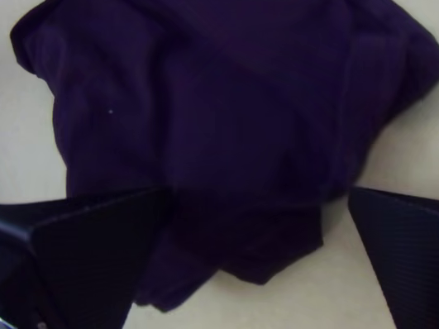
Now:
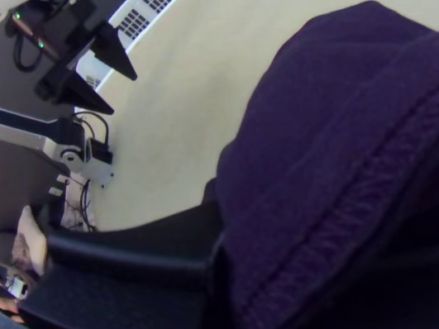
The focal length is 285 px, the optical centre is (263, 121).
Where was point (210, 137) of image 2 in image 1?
hidden
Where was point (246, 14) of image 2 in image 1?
out of view
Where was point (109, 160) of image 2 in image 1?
out of view
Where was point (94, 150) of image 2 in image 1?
out of view
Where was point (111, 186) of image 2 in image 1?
out of view
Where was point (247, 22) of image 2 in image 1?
out of view
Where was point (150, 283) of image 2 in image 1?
on the gripper
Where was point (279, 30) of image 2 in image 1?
out of view
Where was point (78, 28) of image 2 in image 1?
out of view
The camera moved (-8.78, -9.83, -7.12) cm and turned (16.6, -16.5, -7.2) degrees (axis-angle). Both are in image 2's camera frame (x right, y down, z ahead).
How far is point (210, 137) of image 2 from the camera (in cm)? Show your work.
Match in image 1: hidden, so can't triangulate
Depth by eye ≈ 41.2 cm
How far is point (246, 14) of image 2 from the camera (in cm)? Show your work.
Match in image 1: out of view, so can't triangulate
Depth by eye ≈ 49.6 cm
